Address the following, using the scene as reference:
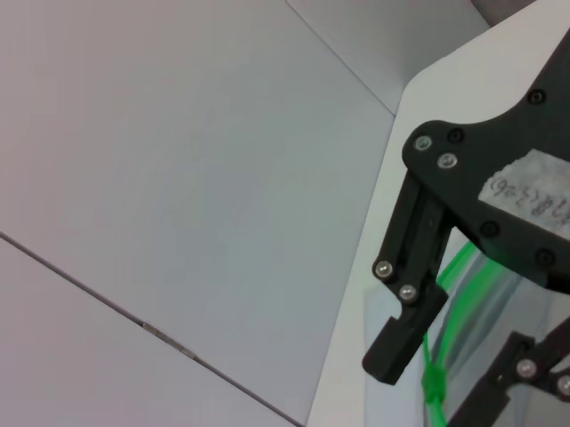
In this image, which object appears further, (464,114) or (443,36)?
(443,36)

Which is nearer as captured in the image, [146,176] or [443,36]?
[146,176]

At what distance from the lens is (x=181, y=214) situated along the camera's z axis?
0.449m

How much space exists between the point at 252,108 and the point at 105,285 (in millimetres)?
241

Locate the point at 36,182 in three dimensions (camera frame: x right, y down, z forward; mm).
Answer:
(-168, -23, 379)

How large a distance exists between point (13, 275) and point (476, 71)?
20.63 inches

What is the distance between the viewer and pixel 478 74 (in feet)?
2.033

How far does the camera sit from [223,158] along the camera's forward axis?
1.632 feet

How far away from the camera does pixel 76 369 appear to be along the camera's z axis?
1.174 feet

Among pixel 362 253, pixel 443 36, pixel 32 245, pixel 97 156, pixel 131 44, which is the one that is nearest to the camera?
pixel 32 245

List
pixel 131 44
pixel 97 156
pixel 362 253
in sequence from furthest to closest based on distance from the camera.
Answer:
pixel 362 253 > pixel 131 44 > pixel 97 156

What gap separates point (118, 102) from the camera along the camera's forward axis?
0.442 metres

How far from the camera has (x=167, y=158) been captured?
0.457 meters

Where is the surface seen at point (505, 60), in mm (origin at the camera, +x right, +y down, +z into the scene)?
(244, -167, 590)

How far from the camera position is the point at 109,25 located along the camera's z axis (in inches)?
18.05

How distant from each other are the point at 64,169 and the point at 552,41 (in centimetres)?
47.4

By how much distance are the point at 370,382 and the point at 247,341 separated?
105mm

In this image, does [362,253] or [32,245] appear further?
[362,253]

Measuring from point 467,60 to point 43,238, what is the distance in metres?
0.528

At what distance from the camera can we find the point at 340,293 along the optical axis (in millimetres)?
544

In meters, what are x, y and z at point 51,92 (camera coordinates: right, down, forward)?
(-0.169, -0.092, 0.407)

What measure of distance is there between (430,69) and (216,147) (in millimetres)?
375

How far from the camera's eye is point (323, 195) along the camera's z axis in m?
0.574
